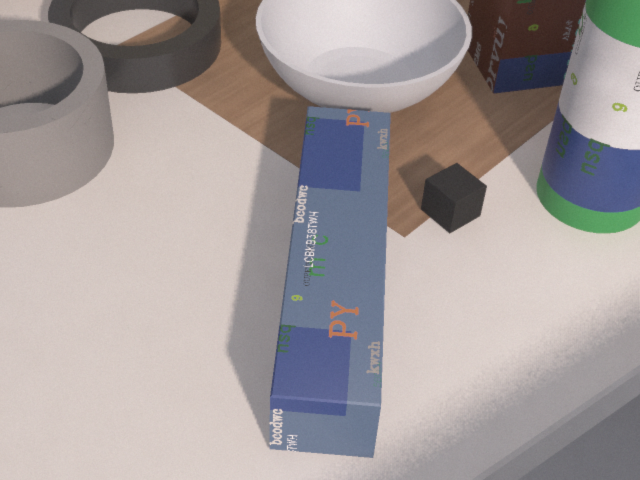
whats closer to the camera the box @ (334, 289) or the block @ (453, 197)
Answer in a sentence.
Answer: That would be the box.
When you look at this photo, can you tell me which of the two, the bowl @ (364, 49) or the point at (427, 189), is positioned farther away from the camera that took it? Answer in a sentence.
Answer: It's the bowl @ (364, 49).
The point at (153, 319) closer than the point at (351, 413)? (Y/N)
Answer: N
